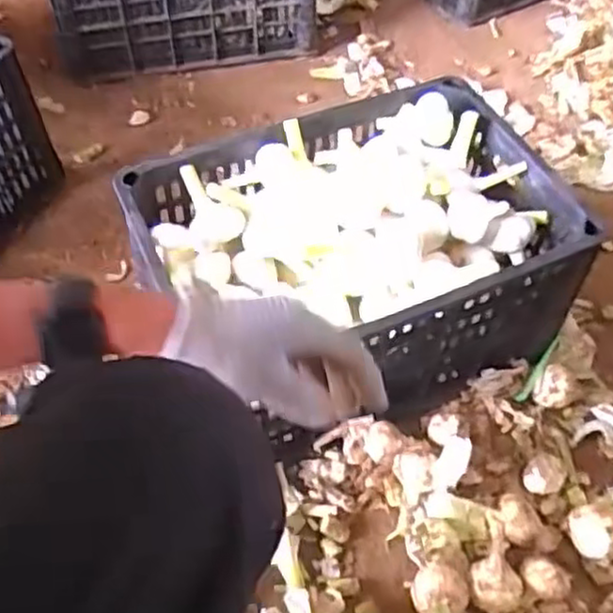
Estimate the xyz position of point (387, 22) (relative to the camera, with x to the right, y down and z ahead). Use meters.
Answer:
(0.150, -0.532, 1.381)

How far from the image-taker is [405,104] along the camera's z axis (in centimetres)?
87.9

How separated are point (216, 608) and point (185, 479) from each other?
5.6cm

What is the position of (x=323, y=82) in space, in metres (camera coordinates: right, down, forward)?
(0.028, -0.390, 1.276)

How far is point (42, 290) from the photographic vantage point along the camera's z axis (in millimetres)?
420

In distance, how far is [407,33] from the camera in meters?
1.37

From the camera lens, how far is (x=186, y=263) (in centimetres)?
83.0

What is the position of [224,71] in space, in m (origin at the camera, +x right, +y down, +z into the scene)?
(-0.148, -0.413, 1.285)

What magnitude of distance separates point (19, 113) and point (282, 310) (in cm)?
68.7

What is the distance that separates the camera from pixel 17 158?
3.337 feet

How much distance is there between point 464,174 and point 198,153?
313 mm

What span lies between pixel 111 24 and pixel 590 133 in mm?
800

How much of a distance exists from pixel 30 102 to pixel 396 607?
2.580 feet

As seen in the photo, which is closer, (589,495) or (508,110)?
(589,495)

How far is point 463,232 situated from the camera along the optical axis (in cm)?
78.0

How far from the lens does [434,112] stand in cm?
86.8

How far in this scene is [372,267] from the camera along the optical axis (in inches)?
30.52

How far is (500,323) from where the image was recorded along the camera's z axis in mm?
811

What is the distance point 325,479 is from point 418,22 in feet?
3.16

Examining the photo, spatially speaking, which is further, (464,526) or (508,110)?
(508,110)
